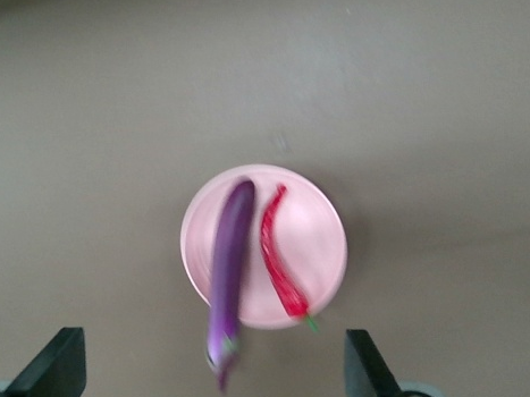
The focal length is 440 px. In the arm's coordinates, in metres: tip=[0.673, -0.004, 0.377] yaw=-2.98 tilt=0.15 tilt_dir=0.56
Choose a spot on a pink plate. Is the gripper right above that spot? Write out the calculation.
Pink plate: pixel (310, 230)
Going straight down, the gripper lands at: (279, 179)
Offset right in the picture ≈ 0.036 m
Offset up in the picture ≈ -0.065 m
Picture right, in the arm's axes = (cos(yaw), sin(yaw)) = (cos(-2.98), sin(-2.98)) = (-0.987, -0.161)
Picture up, in the arm's axes = (-sin(yaw), cos(yaw)) = (0.161, -0.987)
Move = offset right × picture right + offset up × picture up = 0.036 × (-0.987, -0.161) + (-0.065) × (0.161, -0.987) = (-0.046, 0.058) m
Goal = tip + move = (0.673, -0.004) + (-0.046, 0.058) = (0.627, 0.054) m
Length of the move = √((-0.046)² + 0.058²) = 0.074 m
Lined up (within 0.02 m)? 0.074 ≥ 0.02, so no
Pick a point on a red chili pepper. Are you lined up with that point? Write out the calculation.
Red chili pepper: pixel (294, 303)
Going straight down, the gripper lands at: (279, 179)
Offset right in the picture ≈ 0.017 m
Offset up in the picture ≈ -0.145 m
Picture right, in the arm's axes = (cos(yaw), sin(yaw)) = (cos(-2.98), sin(-2.98)) = (-0.987, -0.161)
Picture up, in the arm's axes = (-sin(yaw), cos(yaw)) = (0.161, -0.987)
Move = offset right × picture right + offset up × picture up = 0.017 × (-0.987, -0.161) + (-0.145) × (0.161, -0.987) = (-0.040, 0.140) m
Goal = tip + move = (0.673, -0.004) + (-0.040, 0.140) = (0.633, 0.136) m
Length of the move = √((-0.040)² + 0.140²) = 0.146 m
Lined up (within 0.02 m)? 0.146 ≥ 0.02, so no
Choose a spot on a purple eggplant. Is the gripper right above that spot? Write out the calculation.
Purple eggplant: pixel (236, 216)
Going straight down, the gripper lands at: (279, 179)
Offset right in the picture ≈ -0.049 m
Offset up in the picture ≈ -0.040 m
Picture right, in the arm's axes = (cos(yaw), sin(yaw)) = (cos(-2.98), sin(-2.98)) = (-0.987, -0.161)
Picture up, in the arm's axes = (-sin(yaw), cos(yaw)) = (0.161, -0.987)
Move = offset right × picture right + offset up × picture up = -0.049 × (-0.987, -0.161) + (-0.040) × (0.161, -0.987) = (0.042, 0.047) m
Goal = tip + move = (0.673, -0.004) + (0.042, 0.047) = (0.715, 0.043) m
Length of the move = √(0.042² + 0.047²) = 0.063 m
Lined up (within 0.02 m)? 0.063 ≥ 0.02, so no
